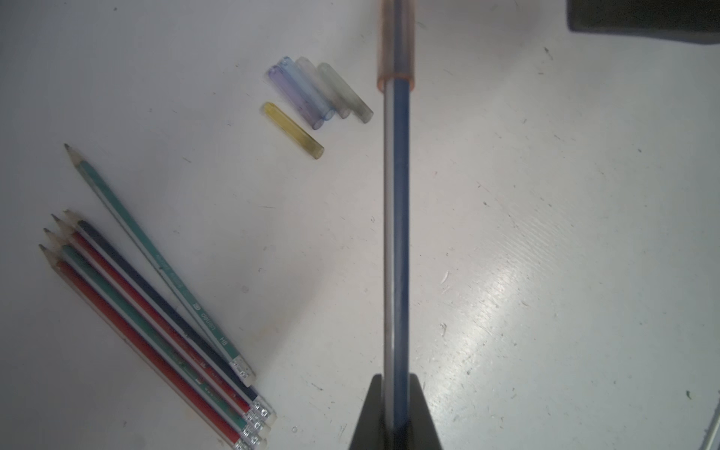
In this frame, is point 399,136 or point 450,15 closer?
point 399,136

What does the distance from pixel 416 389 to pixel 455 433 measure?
0.144 meters

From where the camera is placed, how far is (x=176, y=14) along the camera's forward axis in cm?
18.0

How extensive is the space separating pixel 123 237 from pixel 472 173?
252 mm

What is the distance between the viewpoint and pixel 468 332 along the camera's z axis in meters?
0.195

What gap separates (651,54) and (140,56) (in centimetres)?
41.9

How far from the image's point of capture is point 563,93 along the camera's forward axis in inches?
8.52

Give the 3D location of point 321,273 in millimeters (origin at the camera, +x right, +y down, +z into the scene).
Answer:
(-44, 22, 183)

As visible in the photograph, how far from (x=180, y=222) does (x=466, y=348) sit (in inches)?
8.75

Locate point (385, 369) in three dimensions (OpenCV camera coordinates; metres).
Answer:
(0.001, 0.036, 0.077)

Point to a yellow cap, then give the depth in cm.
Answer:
(293,131), 18.4 cm

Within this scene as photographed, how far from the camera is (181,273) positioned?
17.1 cm

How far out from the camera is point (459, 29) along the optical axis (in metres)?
0.207

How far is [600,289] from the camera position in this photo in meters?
0.211

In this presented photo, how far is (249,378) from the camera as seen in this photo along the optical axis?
17.0 cm

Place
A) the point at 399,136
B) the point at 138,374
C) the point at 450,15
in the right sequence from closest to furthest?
the point at 399,136
the point at 138,374
the point at 450,15

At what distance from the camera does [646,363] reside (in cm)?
21.3

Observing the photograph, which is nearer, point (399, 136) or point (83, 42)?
point (399, 136)
